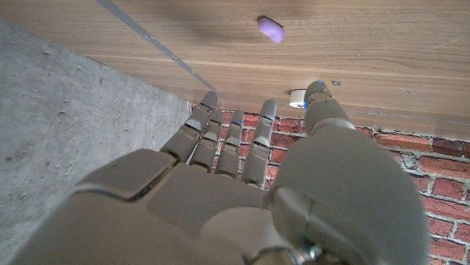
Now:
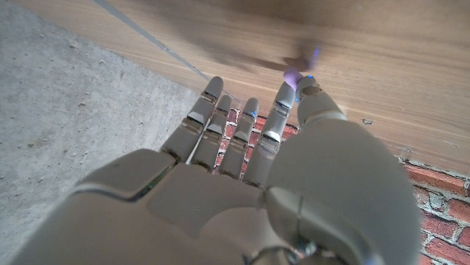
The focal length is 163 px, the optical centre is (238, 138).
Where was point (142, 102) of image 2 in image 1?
[124, 109]
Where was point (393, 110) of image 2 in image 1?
[353, 58]
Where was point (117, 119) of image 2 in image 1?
[100, 127]
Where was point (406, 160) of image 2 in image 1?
[379, 129]
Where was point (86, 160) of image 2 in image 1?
[71, 171]
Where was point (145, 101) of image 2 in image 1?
[127, 107]
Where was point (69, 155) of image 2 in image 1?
[52, 167]
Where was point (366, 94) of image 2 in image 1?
[328, 45]
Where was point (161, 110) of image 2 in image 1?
[145, 115]
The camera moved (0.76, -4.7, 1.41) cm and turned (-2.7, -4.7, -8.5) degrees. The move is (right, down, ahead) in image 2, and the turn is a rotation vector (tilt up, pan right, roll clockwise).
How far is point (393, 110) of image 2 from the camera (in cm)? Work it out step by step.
In image 1: (353, 58)
Lens distortion: small, but non-square pixels can throw off triangulation
Depth by eye ~ 16.2 cm
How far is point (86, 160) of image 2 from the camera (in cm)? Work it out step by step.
In image 1: (71, 171)
Lens distortion: small
Without the rotation = (71, 171) rotated by (2.7, 4.7, 8.5) degrees = (95, 139)
Shift in y = 139 - 160 = -21 px
Pixels from centre = 139 - 138 = 1 px
Depth = (focal length * move down - pixels from centre * move ahead) / shift = (163 * (-4.7) - 1 * 1.41) / (-21) = (-766.1 - 1.41) / (-21) = -767.51 / (-21) = 36.5 cm
